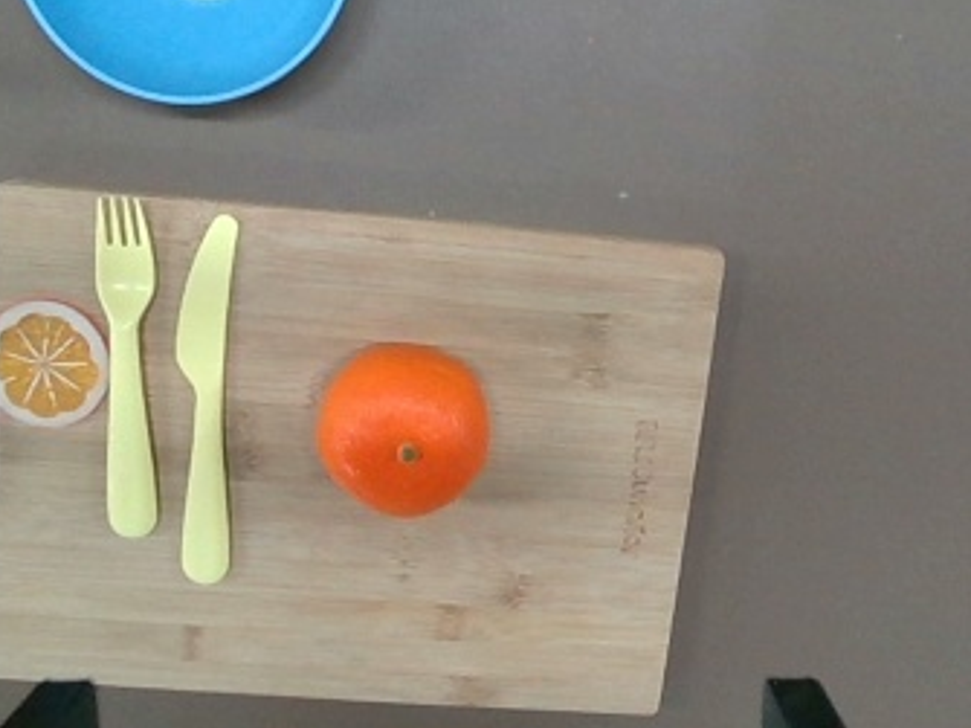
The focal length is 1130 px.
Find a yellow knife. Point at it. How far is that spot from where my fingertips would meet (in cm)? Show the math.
Where the fingertips would meet: at (434, 704), depth ≈ 16.4 cm
Yellow knife: at (210, 279), depth ≈ 50.4 cm
Ahead = object depth - fingertip depth = 50.4 - 16.4 = 34.0 cm
Right of the fingertips ≈ -12.2 cm
Down from the fingertips ≈ -6.2 cm
Distance = √(ahead² + right² + down²) = √(34.0² + (-12.2)² + (-6.2)²) = 36.7 cm
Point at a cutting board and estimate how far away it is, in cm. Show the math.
Pixel: (517, 598)
Edges: (2, 429), (691, 493)
Apparent size = √((691 - 2)² + (493 - 429)²) = 692 px
Real size ≈ 32.4 cm
Distance from the camera = focal length · real size / apparent size = 1130 · 32.4 / 692 = 52.9 cm
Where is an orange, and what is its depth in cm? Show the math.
Pixel: (401, 427)
Edges: (317, 429), (488, 429)
Apparent size = 488 - 317 = 171 px
Real size ≈ 7.3 cm
Distance from the camera = focal length · real size / apparent size = 1130 · 7.3 / 171 = 48.2 cm
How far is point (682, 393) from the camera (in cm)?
53.4
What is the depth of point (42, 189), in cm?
49.3
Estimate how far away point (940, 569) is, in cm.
57.8
